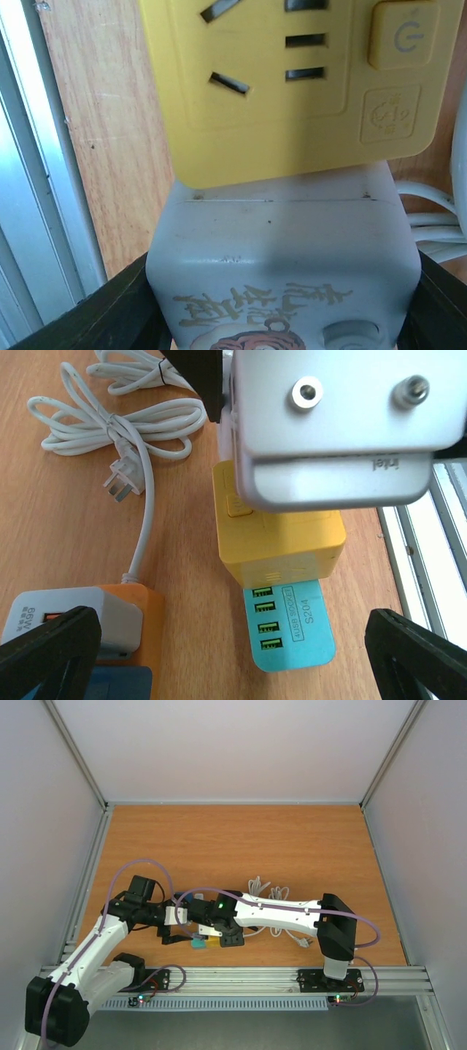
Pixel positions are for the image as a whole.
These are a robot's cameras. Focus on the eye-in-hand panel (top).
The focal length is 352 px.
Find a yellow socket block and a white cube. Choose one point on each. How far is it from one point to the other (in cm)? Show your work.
Yellow socket block: at (282, 43), depth: about 6.1 cm
White cube: at (282, 270), depth: about 6.7 cm
Gap across the image: about 4.2 cm
Depth gap = 6.7 - 6.1 = 0.6 cm
Distance = sqrt(gap across the image^2 + depth gap^2) = sqrt(4.2^2 + 0.6^2) = 4.2 cm
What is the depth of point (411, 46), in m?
0.066
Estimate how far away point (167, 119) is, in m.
0.064
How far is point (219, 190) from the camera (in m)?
0.079
